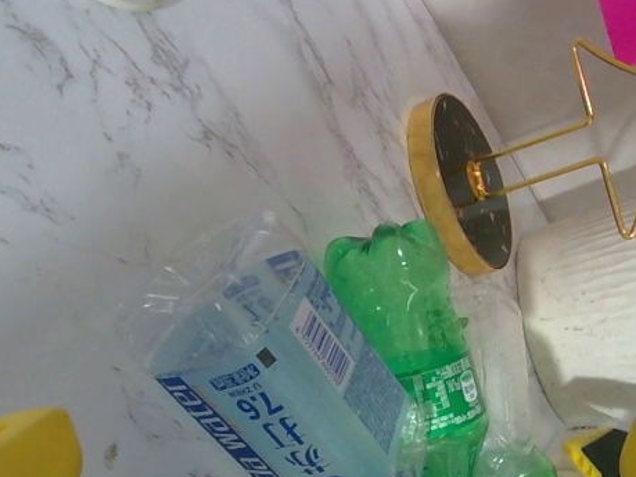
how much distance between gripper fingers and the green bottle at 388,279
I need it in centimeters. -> 16.0 centimetres.
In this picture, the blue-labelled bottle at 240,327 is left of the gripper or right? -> Left.
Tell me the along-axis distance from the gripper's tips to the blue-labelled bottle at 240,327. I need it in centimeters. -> 6.0 centimetres.
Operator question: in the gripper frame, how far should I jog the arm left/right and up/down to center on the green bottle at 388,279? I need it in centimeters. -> Right 1.7 centimetres, down 5.5 centimetres.
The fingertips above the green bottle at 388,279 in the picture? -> No.
